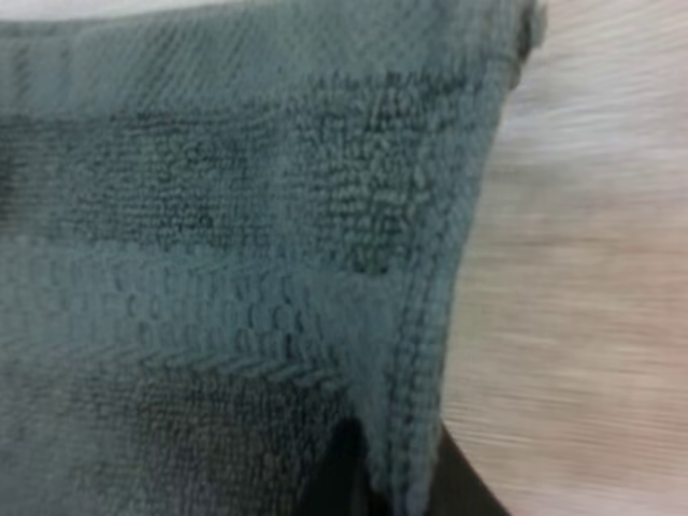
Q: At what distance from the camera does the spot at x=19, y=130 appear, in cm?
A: 16.3 centimeters.
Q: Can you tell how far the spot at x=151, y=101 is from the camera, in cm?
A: The camera is 14.8 centimeters from the spot at x=151, y=101.
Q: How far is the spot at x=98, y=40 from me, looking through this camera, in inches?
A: The spot at x=98, y=40 sits about 6.1 inches away.
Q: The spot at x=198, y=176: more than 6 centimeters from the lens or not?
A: yes
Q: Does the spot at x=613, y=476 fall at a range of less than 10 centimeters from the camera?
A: no
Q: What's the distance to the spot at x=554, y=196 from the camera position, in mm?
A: Somewhere near 145 millimeters.
